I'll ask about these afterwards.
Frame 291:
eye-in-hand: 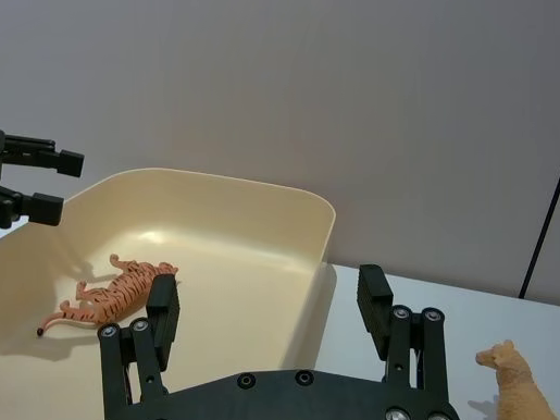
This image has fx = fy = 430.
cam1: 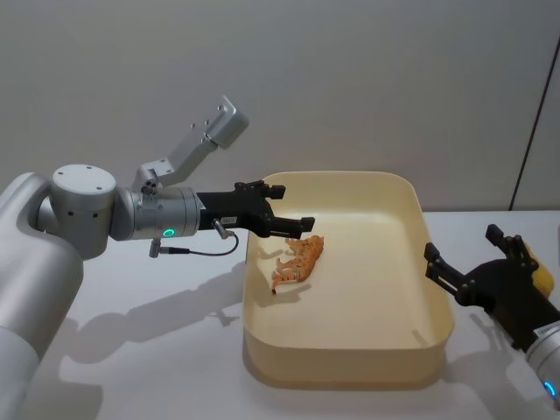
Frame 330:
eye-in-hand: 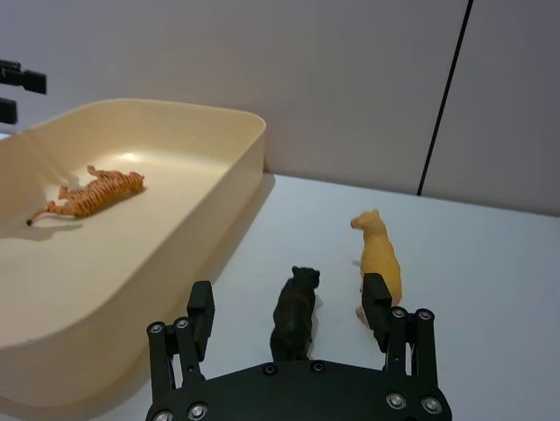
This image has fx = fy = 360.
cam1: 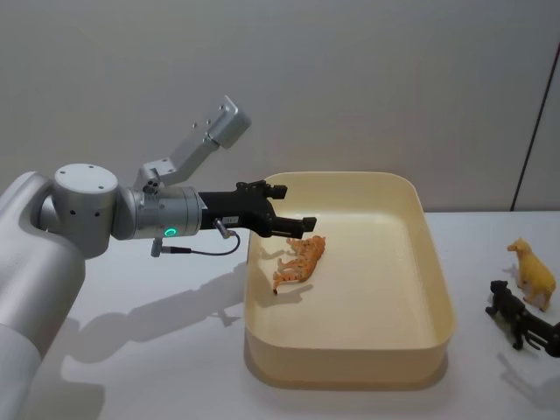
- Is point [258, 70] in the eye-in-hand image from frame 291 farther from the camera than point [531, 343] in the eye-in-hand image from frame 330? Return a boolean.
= True
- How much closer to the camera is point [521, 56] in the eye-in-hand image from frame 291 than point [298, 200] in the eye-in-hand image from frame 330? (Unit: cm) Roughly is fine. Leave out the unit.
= 9
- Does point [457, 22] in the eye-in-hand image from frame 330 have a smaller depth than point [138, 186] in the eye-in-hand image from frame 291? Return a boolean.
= True
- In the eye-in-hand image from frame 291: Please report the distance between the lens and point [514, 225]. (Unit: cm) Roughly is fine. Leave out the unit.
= 40
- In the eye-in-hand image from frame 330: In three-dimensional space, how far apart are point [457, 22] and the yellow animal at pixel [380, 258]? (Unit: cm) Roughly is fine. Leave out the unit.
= 24
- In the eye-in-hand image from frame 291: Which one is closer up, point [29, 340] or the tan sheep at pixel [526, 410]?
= tan sheep at pixel [526, 410]
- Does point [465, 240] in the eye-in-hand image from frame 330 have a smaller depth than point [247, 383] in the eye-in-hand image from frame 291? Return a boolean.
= False
